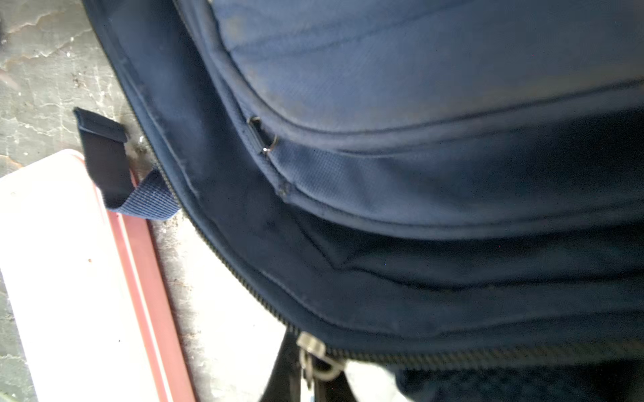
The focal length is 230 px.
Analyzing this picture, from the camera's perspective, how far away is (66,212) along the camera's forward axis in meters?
0.13

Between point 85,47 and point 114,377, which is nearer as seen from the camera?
point 114,377

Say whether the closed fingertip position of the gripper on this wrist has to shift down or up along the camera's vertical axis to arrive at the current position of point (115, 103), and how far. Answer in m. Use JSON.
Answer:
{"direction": "up", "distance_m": 0.111}

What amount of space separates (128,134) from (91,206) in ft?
0.17

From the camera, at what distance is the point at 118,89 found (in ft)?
0.49

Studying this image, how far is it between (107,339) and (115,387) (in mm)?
28

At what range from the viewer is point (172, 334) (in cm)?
14.6

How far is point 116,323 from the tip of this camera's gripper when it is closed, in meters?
0.11

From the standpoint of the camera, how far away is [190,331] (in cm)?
15.1

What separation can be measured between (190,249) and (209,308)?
0.04 metres

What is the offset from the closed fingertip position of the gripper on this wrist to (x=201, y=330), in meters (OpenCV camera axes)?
(-0.070, 0.031, 0.055)

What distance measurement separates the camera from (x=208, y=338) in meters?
0.15

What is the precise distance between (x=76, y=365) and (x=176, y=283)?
0.217 feet

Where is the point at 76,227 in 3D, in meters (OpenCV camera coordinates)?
(-0.131, 0.014, 0.126)

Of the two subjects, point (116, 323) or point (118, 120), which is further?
point (118, 120)

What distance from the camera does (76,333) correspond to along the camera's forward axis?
13.1 cm

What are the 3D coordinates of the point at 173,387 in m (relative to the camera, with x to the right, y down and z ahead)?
(-0.083, 0.107, 0.137)

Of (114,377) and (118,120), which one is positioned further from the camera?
(118,120)

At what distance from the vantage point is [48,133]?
0.16 metres

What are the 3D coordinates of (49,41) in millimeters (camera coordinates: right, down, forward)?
(-180, -104, 156)

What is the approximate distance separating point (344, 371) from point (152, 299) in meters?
0.13

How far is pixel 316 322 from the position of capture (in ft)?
0.28

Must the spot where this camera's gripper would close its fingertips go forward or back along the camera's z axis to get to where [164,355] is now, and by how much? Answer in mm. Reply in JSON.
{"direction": "forward", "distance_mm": 42}

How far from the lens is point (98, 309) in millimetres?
127
